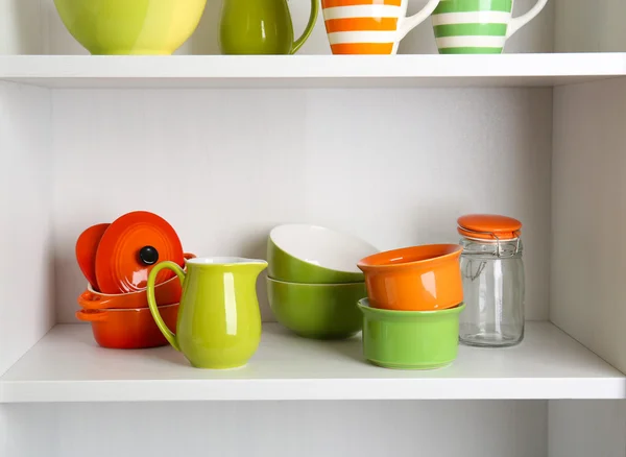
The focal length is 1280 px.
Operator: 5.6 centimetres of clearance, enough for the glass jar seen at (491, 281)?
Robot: no
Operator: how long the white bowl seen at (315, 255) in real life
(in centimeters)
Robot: around 13 centimetres
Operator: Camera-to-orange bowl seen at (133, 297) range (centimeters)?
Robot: around 144 centimetres
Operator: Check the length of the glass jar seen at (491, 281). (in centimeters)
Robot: around 16 centimetres
